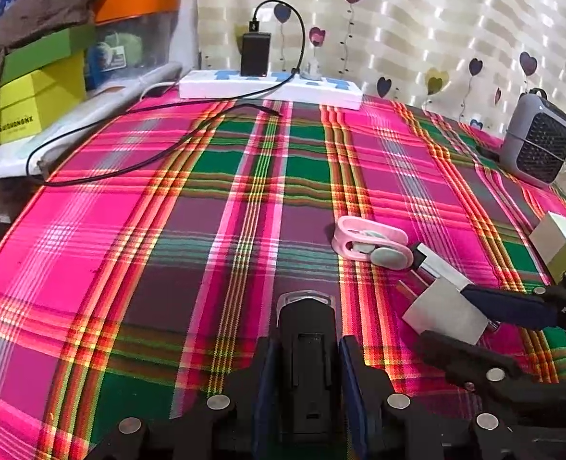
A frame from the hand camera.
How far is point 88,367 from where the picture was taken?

10.8 cm

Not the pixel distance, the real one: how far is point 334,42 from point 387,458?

67.2 cm

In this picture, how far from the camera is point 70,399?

9.5 cm

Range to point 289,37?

54.0 cm

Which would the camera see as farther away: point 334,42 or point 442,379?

point 334,42

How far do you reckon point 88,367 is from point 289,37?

65.2 cm

